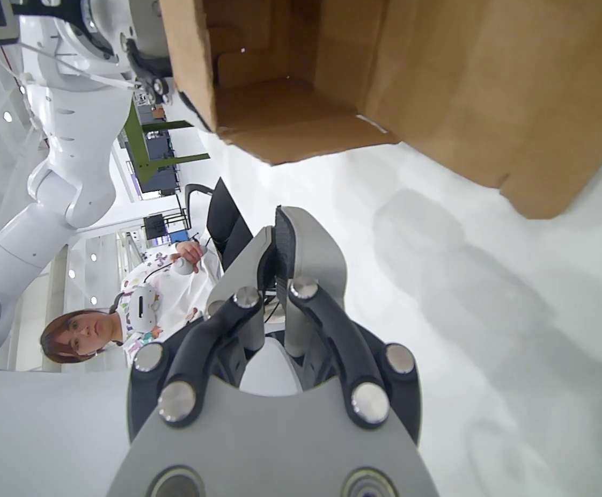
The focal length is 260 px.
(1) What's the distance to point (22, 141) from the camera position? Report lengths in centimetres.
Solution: approximately 460.6 cm
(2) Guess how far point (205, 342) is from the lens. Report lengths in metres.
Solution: approximately 0.071 m
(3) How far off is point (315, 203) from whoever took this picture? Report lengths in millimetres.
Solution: approximately 209 mm
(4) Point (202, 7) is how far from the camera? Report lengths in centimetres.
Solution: approximately 7.5 cm
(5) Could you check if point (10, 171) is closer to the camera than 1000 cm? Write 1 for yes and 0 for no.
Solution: 1
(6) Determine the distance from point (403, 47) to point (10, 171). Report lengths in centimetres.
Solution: approximately 741.2 cm
